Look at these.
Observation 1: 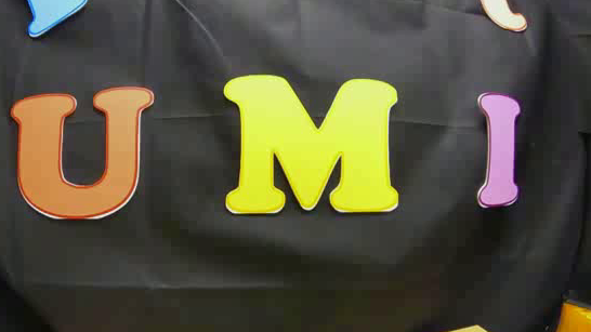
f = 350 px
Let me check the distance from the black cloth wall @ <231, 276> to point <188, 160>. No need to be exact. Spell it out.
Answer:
Twenty-six centimetres.
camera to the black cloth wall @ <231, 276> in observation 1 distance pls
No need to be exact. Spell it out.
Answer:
Sixty-one centimetres.
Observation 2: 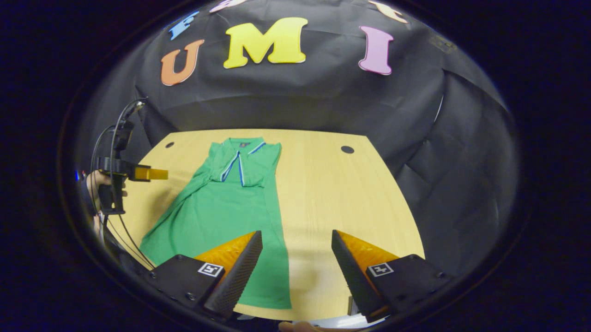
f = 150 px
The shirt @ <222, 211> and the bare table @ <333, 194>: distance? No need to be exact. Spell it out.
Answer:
Twenty-eight centimetres.
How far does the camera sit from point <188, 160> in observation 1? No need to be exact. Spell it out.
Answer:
Sixty-two centimetres.
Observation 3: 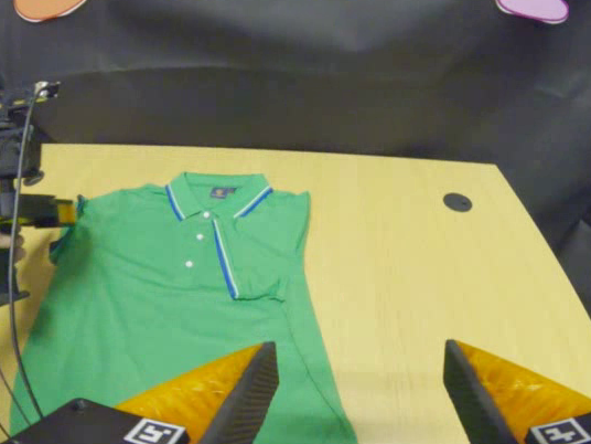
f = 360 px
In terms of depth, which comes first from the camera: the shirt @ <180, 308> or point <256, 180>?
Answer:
The shirt @ <180, 308>.
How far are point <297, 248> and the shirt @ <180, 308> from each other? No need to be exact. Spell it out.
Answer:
Eighteen centimetres.
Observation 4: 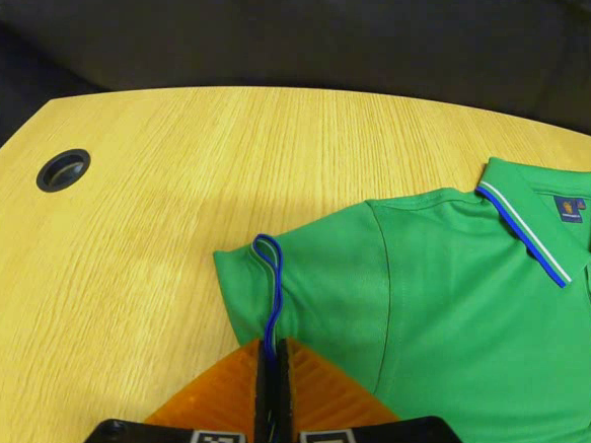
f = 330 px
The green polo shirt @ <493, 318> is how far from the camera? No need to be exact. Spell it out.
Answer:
Fifteen centimetres.
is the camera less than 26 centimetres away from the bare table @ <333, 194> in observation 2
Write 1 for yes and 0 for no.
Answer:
0
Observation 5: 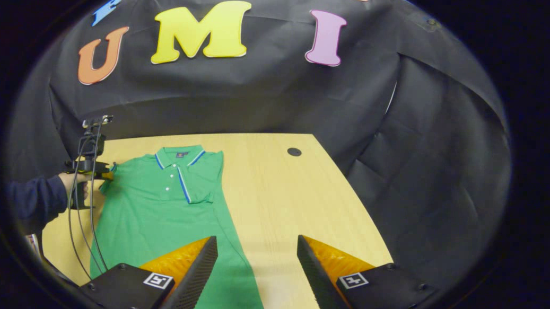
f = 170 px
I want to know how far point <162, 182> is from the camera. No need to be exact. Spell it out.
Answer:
Forty centimetres.
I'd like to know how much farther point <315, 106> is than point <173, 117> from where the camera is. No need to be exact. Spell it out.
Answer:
Twelve centimetres.
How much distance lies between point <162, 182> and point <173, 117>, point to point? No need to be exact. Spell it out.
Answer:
Thirty-two centimetres.
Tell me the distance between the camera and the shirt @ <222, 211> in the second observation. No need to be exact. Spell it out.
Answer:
Thirty centimetres.
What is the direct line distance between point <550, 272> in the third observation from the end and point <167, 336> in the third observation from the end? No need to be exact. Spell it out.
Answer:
Fifty-four centimetres.
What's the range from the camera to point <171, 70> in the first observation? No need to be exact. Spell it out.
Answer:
Sixty-four centimetres.
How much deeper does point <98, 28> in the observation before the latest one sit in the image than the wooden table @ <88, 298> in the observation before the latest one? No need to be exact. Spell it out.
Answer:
Seven centimetres.
